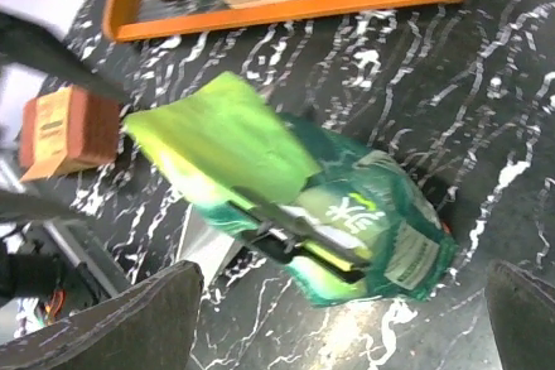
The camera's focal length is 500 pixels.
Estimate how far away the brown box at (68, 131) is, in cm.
67.1
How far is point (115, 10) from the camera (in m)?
0.670
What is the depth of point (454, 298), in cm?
43.1
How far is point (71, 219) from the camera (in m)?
0.326
